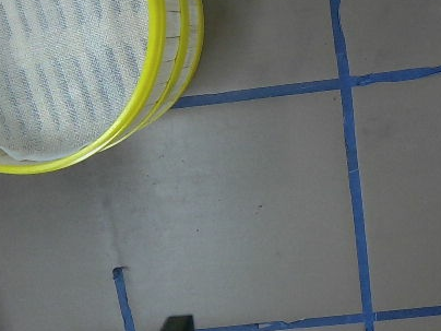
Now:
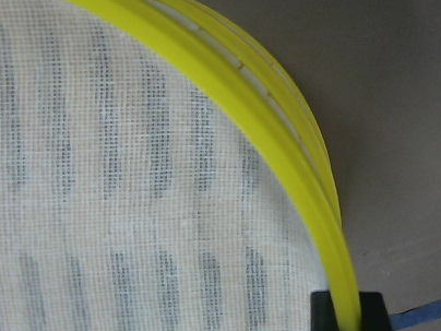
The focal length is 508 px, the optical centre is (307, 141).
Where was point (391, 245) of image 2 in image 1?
[214, 51]
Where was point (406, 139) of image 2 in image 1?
out of view
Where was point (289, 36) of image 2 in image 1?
out of view
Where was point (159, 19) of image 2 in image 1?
out of view
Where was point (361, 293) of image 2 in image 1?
on the gripper
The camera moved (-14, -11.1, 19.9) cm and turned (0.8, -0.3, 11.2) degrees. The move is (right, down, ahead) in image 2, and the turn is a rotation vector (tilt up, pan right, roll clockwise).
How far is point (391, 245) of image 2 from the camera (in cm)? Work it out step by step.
Same point in image 1: (214, 51)
Lens distortion: small
Corrected for the turn = (214, 51) rotated by (-0.8, 0.3, -11.2) degrees = (202, 78)
Shift in x = 202 - 391 = -189 px
Pixels from centre = 202 - 307 = -105 px
Depth = (focal length * move right - pixels from centre * move ahead) / shift = (508 * (-14) - (-105) * 19.9) / (-189) = (-7112 - (-2089.5)) / (-189) = -5022.5 / (-189) = 26.6 cm
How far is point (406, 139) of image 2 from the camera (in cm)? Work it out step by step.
Same point in image 1: out of view, so can't triangulate
Depth ≈ 25.3 cm
